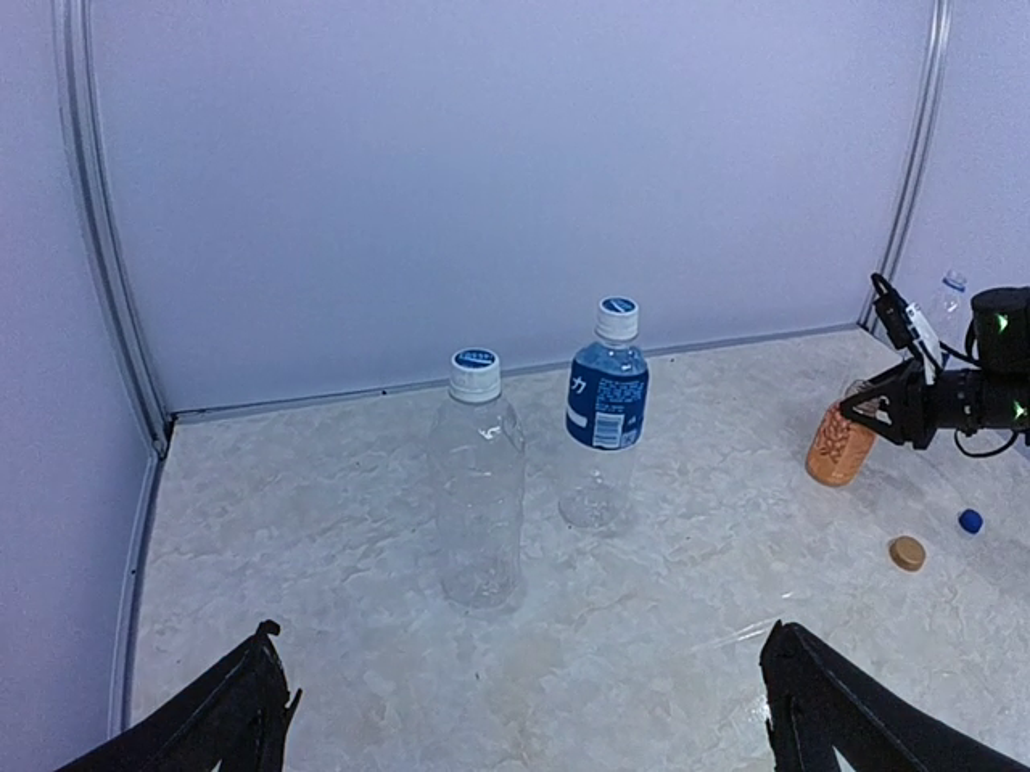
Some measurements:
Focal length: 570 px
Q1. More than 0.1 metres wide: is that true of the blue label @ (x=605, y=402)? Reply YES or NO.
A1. NO

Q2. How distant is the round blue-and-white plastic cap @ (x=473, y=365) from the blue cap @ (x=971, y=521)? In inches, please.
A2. approximately 23.5 inches

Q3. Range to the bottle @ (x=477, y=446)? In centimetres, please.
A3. approximately 34.5 centimetres

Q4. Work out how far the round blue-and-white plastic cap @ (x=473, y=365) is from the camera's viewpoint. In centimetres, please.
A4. approximately 33.1 centimetres

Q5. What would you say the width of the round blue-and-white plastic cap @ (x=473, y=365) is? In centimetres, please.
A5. approximately 2.8 centimetres

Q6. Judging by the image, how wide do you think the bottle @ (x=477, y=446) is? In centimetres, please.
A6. approximately 6.0 centimetres

